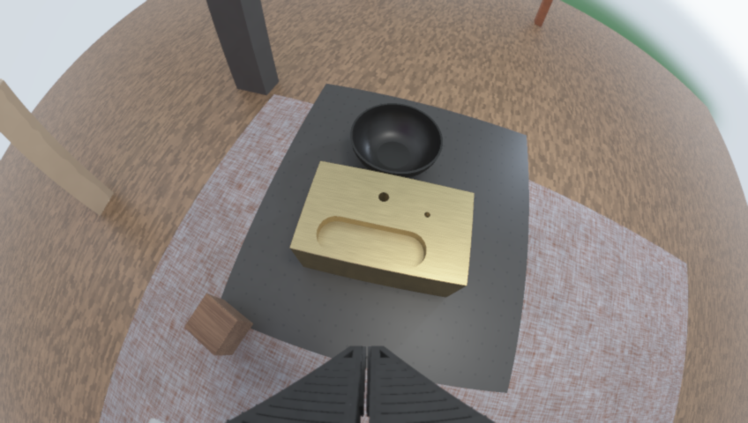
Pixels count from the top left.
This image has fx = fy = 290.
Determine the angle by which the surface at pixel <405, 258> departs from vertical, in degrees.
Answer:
90
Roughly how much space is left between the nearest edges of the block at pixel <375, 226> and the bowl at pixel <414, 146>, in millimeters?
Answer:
21
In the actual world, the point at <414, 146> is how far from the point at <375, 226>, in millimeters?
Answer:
191
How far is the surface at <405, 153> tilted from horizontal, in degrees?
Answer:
0
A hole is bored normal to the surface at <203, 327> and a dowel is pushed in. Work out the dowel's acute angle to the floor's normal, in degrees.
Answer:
0
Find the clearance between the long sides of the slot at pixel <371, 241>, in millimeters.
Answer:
42
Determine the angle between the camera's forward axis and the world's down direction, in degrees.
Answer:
26
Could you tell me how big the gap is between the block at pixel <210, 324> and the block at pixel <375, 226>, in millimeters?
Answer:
102
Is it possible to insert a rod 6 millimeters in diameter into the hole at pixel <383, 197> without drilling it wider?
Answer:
Yes
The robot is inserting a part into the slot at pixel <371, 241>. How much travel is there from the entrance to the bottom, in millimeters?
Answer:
14
